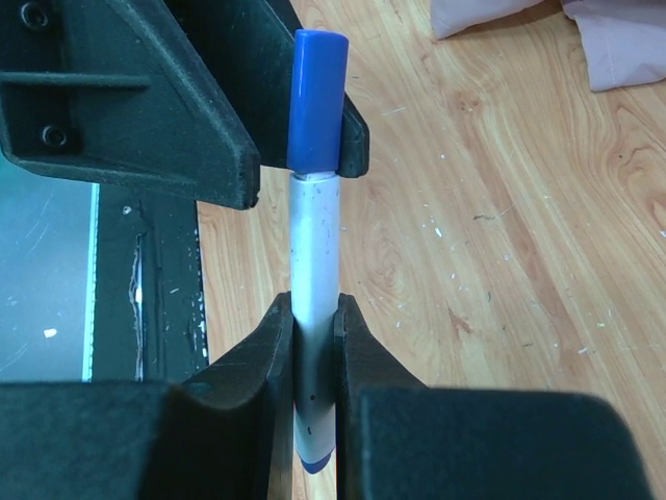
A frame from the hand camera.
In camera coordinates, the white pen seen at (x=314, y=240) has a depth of 10.9 cm.
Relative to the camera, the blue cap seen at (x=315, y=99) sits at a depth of 9.9 cm.
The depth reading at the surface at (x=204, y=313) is 39.5 cm.
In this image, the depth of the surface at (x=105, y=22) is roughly 10.4 cm.
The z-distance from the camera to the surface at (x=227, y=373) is 8.2 cm.
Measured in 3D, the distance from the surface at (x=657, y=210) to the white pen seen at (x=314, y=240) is 30.0 cm.
